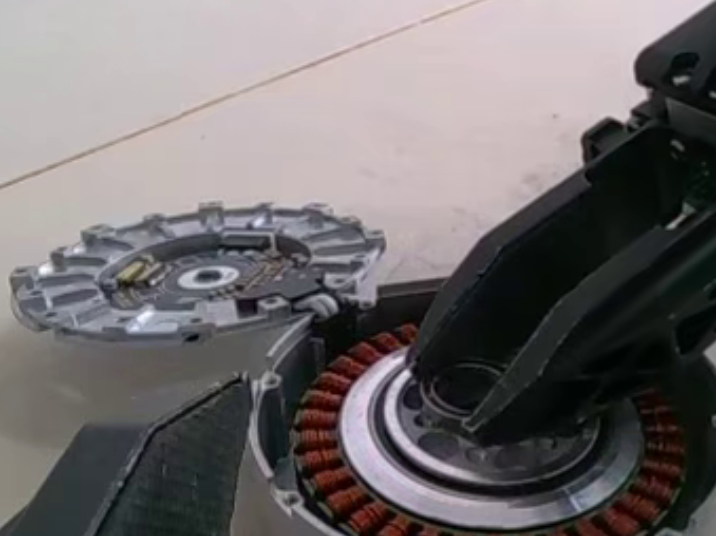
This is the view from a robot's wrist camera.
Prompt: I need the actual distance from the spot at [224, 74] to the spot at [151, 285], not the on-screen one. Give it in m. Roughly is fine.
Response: 0.24 metres.

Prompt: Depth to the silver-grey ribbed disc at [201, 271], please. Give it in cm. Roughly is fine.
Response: 22 centimetres.

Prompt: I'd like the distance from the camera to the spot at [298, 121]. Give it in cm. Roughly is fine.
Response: 37 centimetres.

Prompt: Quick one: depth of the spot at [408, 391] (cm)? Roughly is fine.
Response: 17 centimetres.

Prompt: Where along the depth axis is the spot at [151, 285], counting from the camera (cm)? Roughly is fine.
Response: 21 centimetres.

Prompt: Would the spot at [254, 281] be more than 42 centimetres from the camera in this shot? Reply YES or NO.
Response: NO.

